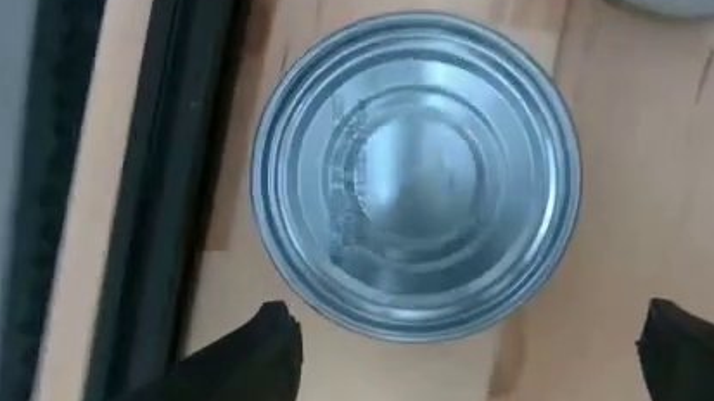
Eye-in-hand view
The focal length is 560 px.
Operator: Point to a black frame bar.
Robot: (191,144)
